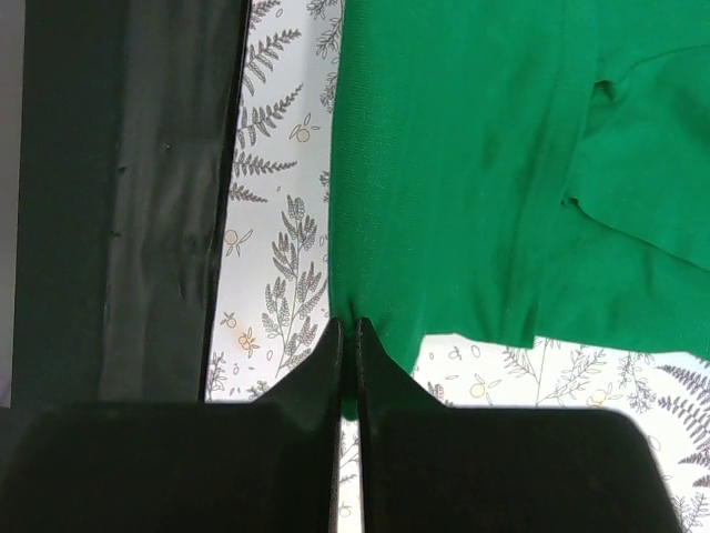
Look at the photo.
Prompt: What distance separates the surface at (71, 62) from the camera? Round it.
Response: Estimated at 25cm.

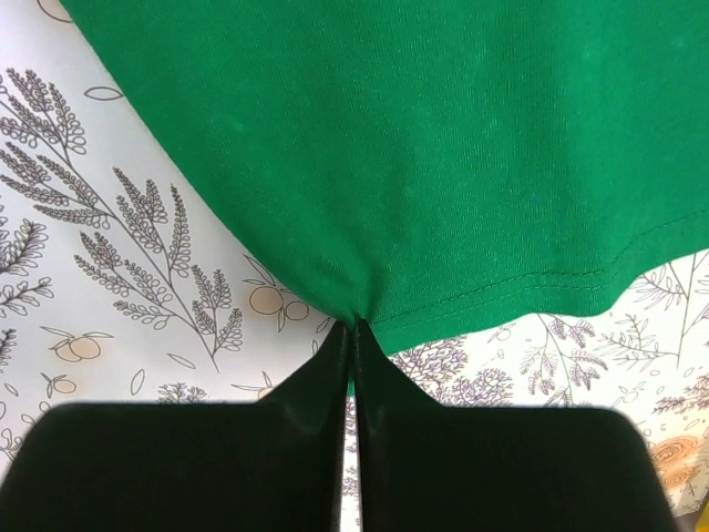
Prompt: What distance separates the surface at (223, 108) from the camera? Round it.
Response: Estimated at 10cm.

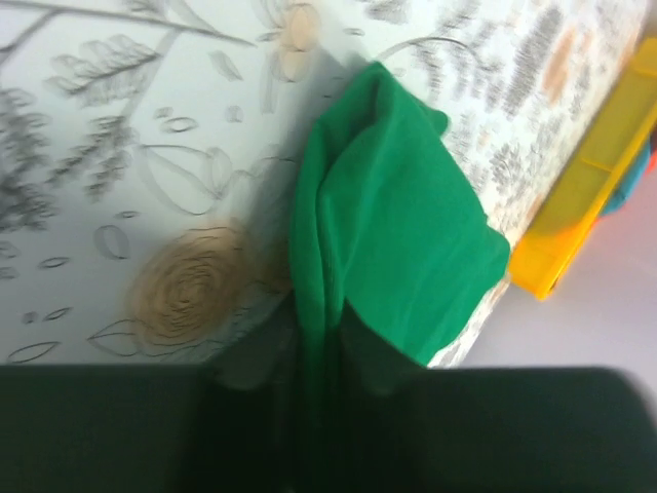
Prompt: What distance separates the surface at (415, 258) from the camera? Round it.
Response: Estimated at 18cm.

